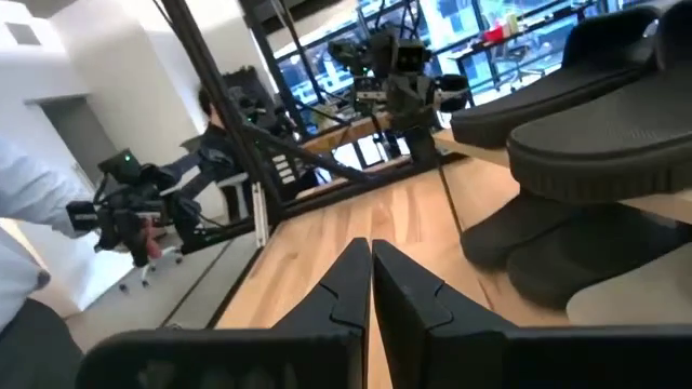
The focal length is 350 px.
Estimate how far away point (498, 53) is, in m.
4.467
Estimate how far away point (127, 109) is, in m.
3.992
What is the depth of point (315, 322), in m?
0.060
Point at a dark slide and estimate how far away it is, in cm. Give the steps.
Location: (609, 50)
Edges: (452, 129), (642, 34)
Span in the image = √((642 − 452)² + (129 − 34)²) = 212 px
Actual span ≈ 17.6 cm
Depth = focal length × actual span / span in the image = 350 × 17.6 / 212 = 29.1 cm
